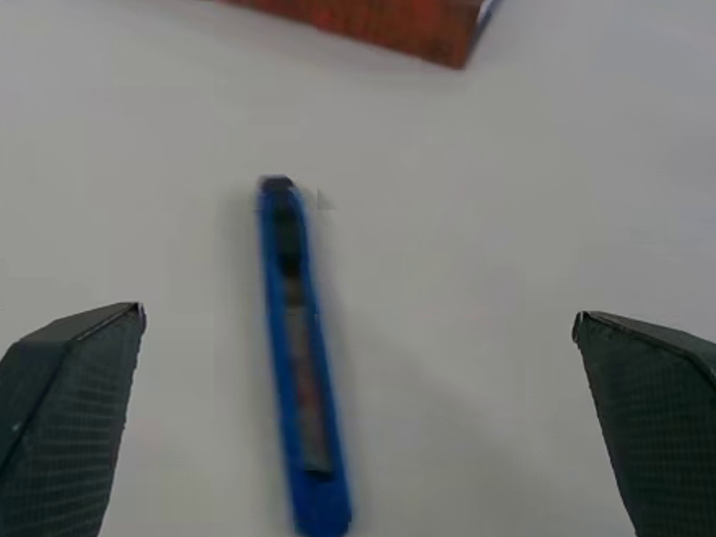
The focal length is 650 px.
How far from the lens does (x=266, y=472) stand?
151mm

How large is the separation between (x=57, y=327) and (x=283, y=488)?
79 millimetres

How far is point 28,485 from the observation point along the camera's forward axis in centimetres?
6.1

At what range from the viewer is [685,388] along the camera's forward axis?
0.251 ft

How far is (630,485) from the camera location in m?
0.088

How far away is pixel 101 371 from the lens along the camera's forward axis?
82mm

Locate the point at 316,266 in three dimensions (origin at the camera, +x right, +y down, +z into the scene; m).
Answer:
(-0.014, -0.001, 0.207)

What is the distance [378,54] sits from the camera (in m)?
0.325

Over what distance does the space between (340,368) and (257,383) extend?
0.077 feet

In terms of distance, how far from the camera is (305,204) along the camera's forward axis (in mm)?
228

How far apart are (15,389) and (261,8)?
1.023 ft

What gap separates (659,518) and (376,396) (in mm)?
98

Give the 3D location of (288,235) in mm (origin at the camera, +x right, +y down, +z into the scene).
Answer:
(-22, -10, 203)

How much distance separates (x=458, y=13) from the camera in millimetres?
307

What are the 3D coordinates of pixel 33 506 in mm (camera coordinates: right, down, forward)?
(-33, 24, 62)

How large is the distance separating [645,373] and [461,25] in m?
0.258

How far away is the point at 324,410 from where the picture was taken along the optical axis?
6.39 inches

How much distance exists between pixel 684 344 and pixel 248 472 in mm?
103
